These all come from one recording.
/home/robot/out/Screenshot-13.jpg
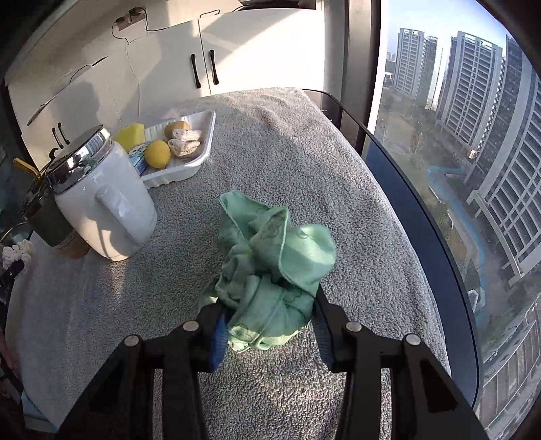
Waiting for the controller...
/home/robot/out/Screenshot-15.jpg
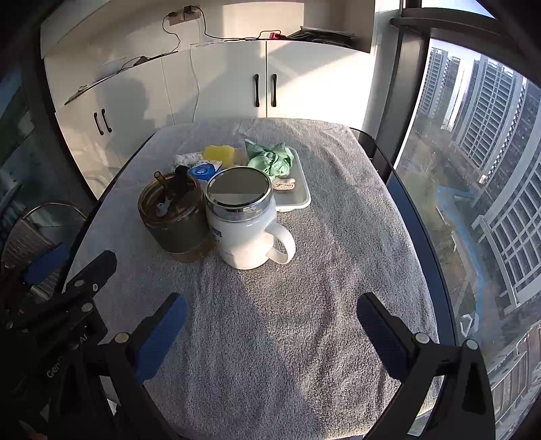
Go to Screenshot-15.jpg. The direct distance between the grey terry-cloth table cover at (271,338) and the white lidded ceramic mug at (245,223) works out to 14 cm.
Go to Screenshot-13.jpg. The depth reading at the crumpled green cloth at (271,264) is 9 cm.
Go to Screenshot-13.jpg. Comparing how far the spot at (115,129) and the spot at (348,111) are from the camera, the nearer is the spot at (348,111).
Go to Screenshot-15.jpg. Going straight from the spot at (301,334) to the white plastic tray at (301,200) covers 22 cm.
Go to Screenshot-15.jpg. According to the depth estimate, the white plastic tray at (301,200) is 35 cm from the camera.
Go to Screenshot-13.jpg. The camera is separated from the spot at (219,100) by 45 cm.
